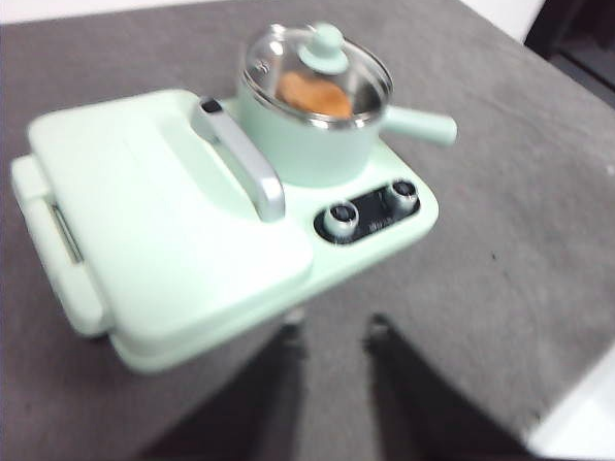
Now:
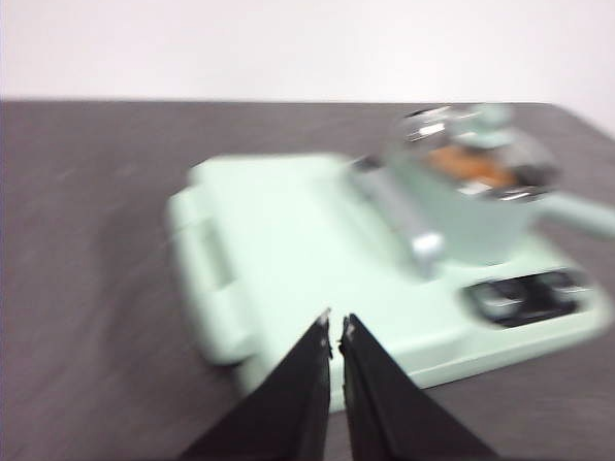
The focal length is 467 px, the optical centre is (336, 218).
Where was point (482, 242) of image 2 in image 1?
[332, 166]
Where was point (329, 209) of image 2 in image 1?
[180, 157]
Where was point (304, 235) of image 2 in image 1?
[156, 191]
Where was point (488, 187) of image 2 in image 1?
[328, 117]
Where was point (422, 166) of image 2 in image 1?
[264, 104]
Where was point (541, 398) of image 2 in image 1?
[391, 289]
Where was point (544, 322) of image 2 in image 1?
[388, 230]
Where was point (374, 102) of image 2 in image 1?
out of view
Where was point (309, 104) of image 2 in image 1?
[158, 10]
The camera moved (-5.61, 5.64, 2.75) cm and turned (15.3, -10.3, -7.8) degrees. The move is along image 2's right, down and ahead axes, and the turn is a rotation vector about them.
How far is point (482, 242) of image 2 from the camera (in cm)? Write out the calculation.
In image 1: (332, 166)
Lens distortion: small
With the camera's turn undone = (332, 166) rotated by (-15.3, 10.3, 7.8) degrees = (416, 297)
Parallax in x = 416 − 482 = -66 px
Pixels from centre = 416 − 336 = 80 px
Depth = (focal length × move right − pixels from centre × move ahead) ÷ parallax = (467 × (-5.61) − 80 × 2.75) ÷ (-66) = (-2619.87 − 220) ÷ (-66) = -2839.87 ÷ (-66) = 43.0 cm
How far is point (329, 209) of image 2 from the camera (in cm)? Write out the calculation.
In image 1: (180, 157)
Lens distortion: small
With the camera's turn undone = (180, 157) rotated by (-15.3, 10.3, 7.8) degrees = (270, 268)
Parallax in x = 270 − 329 = -59 px
Pixels from centre = 270 − 336 = -66 px
Depth = (focal length × move right − pixels from centre × move ahead) ÷ parallax = (467 × (-5.61) − (-66) × 2.75) ÷ (-59) = (-2619.87 − (-181.5)) ÷ (-59) = -2438.37 ÷ (-59) = 41.3 cm
